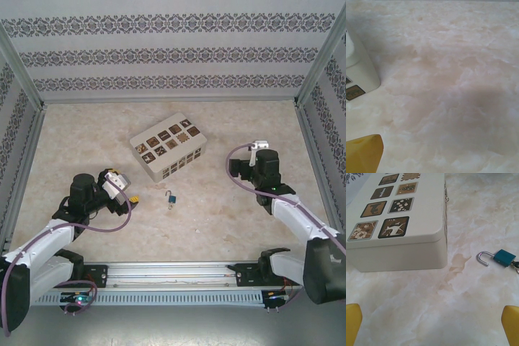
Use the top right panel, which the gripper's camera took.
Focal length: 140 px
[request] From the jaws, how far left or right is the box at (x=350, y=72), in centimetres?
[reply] left 14.1 cm
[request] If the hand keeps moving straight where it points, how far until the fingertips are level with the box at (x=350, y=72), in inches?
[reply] 4.6 in
